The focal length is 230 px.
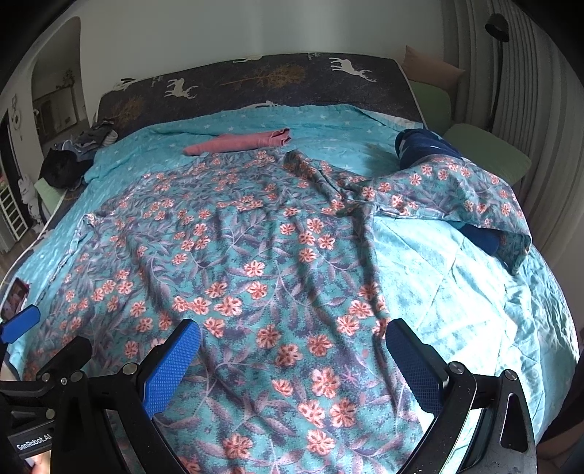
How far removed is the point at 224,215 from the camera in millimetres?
257

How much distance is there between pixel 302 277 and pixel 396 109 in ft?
3.521

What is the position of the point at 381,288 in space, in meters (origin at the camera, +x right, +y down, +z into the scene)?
(0.077, 0.028, 0.188)

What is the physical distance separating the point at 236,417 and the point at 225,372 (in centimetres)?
3.2

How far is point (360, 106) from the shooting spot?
840 mm

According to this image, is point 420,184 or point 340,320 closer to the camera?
point 340,320

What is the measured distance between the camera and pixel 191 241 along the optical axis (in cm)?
22.8

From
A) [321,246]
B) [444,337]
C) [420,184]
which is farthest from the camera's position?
[420,184]

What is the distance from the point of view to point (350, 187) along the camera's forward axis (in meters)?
0.299

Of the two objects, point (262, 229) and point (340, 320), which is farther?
point (262, 229)

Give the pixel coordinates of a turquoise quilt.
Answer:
(456, 291)

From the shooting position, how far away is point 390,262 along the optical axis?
0.208 metres

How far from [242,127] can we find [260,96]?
11.86 inches

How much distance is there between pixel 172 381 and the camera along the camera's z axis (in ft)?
0.232

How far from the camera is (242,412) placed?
11.7cm

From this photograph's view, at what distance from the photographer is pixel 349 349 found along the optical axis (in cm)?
15.0

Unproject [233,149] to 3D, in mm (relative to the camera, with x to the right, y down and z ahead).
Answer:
(-144, -254, 481)

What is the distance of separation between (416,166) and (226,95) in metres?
1.051
